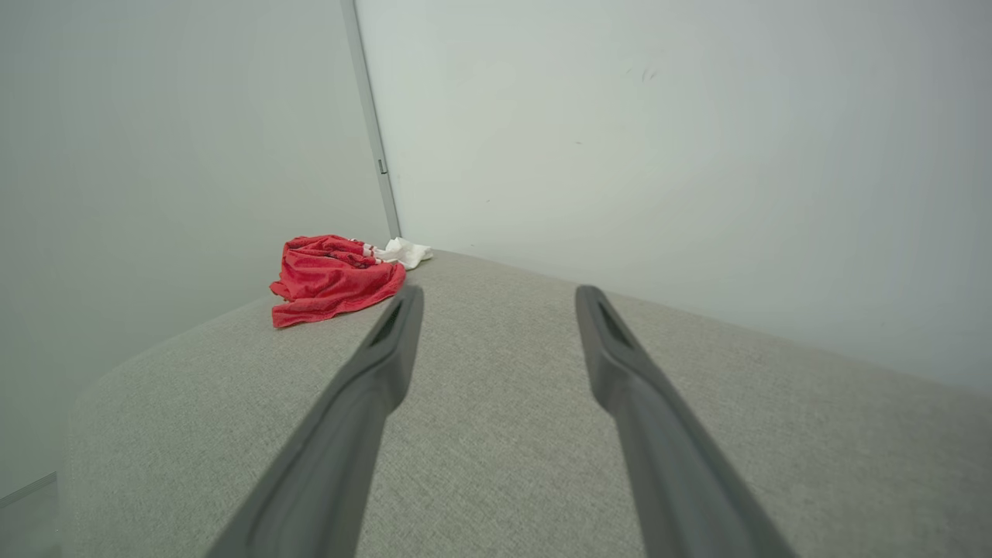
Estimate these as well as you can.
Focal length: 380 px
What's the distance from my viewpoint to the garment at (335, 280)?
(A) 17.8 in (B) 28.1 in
(A)

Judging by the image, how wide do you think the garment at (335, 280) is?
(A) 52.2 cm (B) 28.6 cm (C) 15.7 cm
(C)

